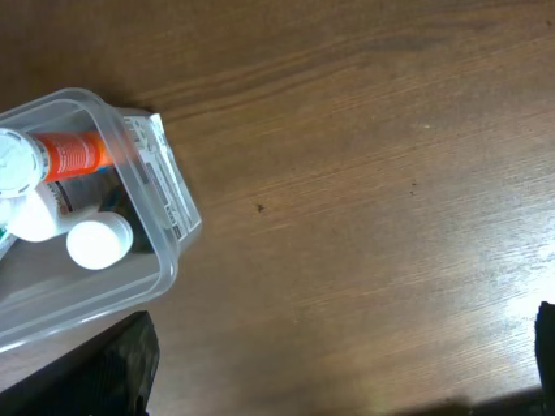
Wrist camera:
**I need to line up with the container at 43,296. How far sideways?
(1) left by 252 millimetres (2) right by 252 millimetres**
1

**Determine the left-right offset of the bottle at 17,161 from the fingertips.
(1) left by 152 millimetres (2) right by 152 millimetres**
1

**How deep is the bottle at 17,161 relative to the fingertips, in the gripper's pointing direction?
(1) 255 millimetres (2) 53 millimetres (3) 117 millimetres**
3

**By how much should the gripper move forward to bring its tips level with the container at 43,296?
(1) 461 millimetres (2) 104 millimetres (3) 219 millimetres (4) 49 millimetres**
3

